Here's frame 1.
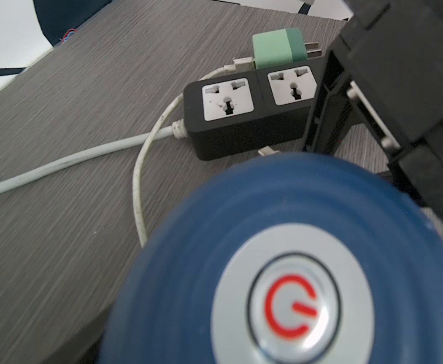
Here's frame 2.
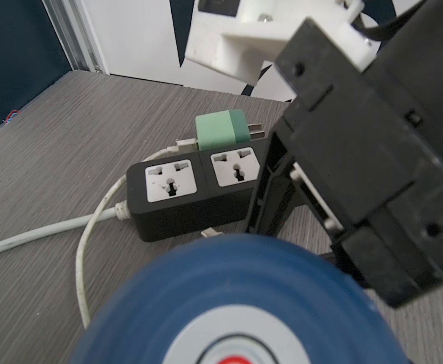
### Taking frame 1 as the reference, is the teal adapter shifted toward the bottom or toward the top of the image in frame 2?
toward the bottom

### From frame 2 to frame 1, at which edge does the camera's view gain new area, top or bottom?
bottom

